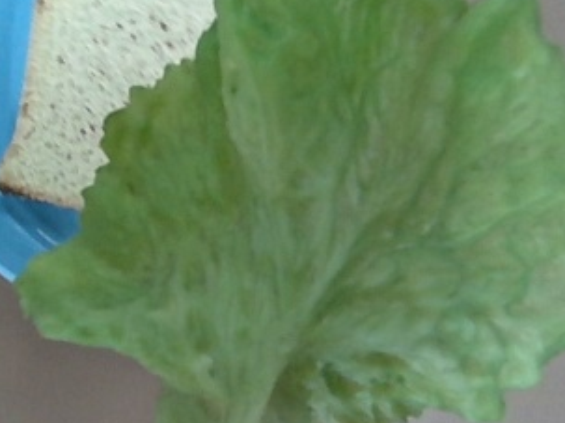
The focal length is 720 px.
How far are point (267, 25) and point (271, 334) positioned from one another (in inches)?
2.27

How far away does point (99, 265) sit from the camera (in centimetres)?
14.3

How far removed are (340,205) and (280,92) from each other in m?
0.024

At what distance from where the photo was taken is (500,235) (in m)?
0.146

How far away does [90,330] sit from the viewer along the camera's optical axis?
0.142m

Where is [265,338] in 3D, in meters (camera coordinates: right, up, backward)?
(-0.003, -0.025, -0.139)

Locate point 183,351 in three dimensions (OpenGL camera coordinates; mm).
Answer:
(-20, -28, -141)

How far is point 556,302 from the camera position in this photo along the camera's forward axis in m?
0.147

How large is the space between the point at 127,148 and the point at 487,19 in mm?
73

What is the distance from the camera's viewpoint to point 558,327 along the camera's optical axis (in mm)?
146

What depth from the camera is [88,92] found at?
26.9 cm

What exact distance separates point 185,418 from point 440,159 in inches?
2.88

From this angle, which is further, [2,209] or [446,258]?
[2,209]

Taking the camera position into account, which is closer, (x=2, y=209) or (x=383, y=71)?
(x=383, y=71)

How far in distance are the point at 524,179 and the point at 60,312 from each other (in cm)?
9.6

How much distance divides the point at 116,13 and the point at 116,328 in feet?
0.524

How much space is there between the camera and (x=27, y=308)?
0.143 meters

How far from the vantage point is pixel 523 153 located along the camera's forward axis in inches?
5.71

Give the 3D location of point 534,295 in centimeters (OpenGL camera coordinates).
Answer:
(5.1, -1.7, -14.7)

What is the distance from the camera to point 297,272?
5.41 inches
